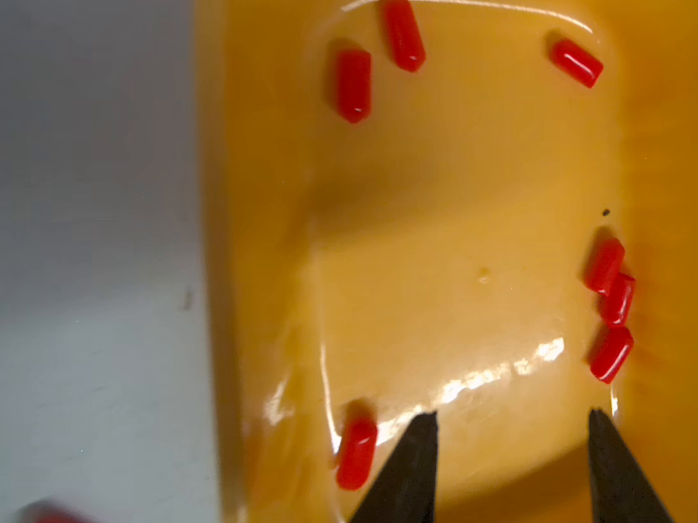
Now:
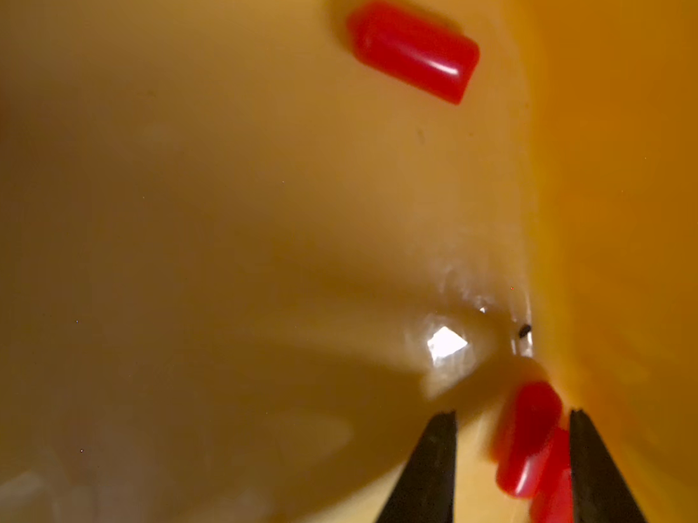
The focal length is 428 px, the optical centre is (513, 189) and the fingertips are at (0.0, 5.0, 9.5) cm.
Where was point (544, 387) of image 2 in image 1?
[614, 240]
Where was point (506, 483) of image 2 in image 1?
[592, 287]
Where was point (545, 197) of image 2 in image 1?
[623, 142]
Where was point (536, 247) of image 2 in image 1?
[615, 168]
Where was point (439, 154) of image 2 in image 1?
[578, 111]
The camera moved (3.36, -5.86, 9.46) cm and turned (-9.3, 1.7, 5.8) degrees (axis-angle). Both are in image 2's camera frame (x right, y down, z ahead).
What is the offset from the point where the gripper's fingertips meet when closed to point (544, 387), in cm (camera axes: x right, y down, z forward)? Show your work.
Match in image 1: (614, 240)
Lens distortion: small
Without the rotation = (614, 240) rotated by (9.3, -1.7, -5.8) degrees = (601, 161)
Shift in y = 161 - 387 = -226 px
Pixels from centre = 161 - 189 = -28 px
Depth = (focal length * move down - pixels from centre * move ahead) / shift = (428 * (-5.86) - (-28) * 9.46) / (-226) = (-2508.08 - (-264.88)) / (-226) = -2243.2 / (-226) = 9.9 cm
Right of the camera ~ 0.7 cm
Down from the camera ~ 4.3 cm
Offset = (right, down, depth) - fingertips = (0.7, 4.3, 9.9) - (0.0, 5.0, 9.5) = (0.7, -0.7, 0.4) cm
Between the fingers? maybe
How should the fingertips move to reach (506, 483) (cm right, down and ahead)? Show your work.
Match in image 1: (592, 287)
Lens distortion: small
Without the rotation = (592, 287) rotated by (9.3, -1.7, -5.8) degrees = (583, 208)
Shift in y = 208 - 483 = -275 px
Pixels from centre = 208 - 189 = 19 px
Depth = (focal length * move down - pixels from centre * move ahead) / shift = (428 * (-5.86) - 19 * 9.46) / (-275) = (-2508.08 - 179.74) / (-275) = -2687.82 / (-275) = 9.8 cm
Right of the camera ~ -0.2 cm
Down from the camera ~ 6.3 cm
Offset = (right, down, depth) - fingertips = (-0.2, 6.3, 9.8) - (0.0, 5.0, 9.5) = (-0.2, 1.3, 0.3) cm
Between the fingers? maybe
